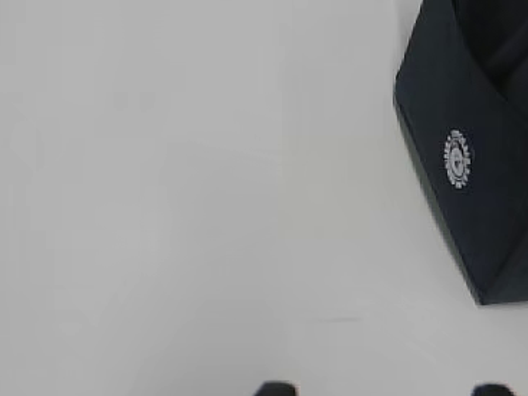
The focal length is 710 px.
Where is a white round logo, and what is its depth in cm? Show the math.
Pixel: (458, 156)
Edge pixels: (457, 130), (457, 187)
Span in the image = 187 - 130 = 57 px
Actual span ≈ 3.1 cm
Distance from the camera = focal length · actual span / span in the image = 710 · 3.1 / 57 = 38.6 cm
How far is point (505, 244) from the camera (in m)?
0.346
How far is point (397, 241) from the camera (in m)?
0.406
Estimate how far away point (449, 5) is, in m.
0.389
